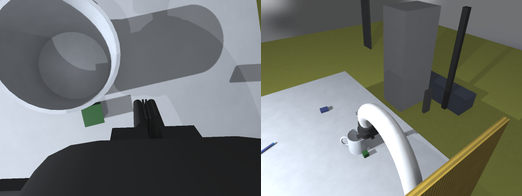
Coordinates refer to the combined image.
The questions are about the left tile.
Tell me how far into the scene the mug at (56, 54) sits, measured from the camera. In inches, please. Tell me briefly.
I'd estimate 7.4 inches.
Tell me how far into the scene the block at (93, 115) sits, measured from the camera. In inches, please. Tell me briefly.
I'd estimate 7.3 inches.
Tell me how far into the scene the spot at (152, 35) sits, measured from the camera. In inches, please. Tell me briefly.
I'd estimate 8.5 inches.
Tell me how far into the scene the spot at (258, 23) sits, measured from the camera. In inches, please. Tell me briefly.
I'd estimate 10.0 inches.
Tell me how far into the scene the spot at (163, 21) sits, measured from the camera. In inches, please. Tell me briefly.
I'd estimate 8.6 inches.
